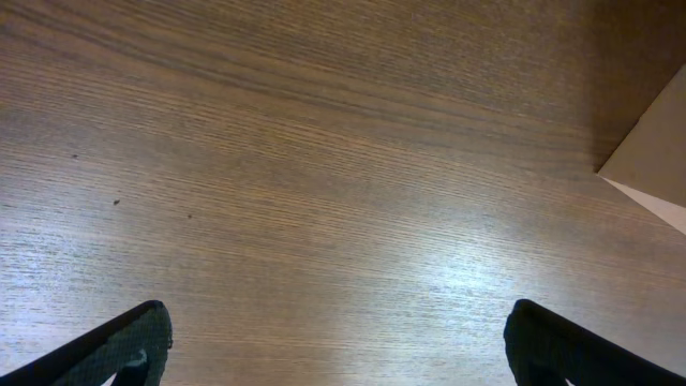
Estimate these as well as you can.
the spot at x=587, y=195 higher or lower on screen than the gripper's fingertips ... higher
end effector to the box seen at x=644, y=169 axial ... 14.3 centimetres
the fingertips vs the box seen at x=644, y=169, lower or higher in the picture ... lower
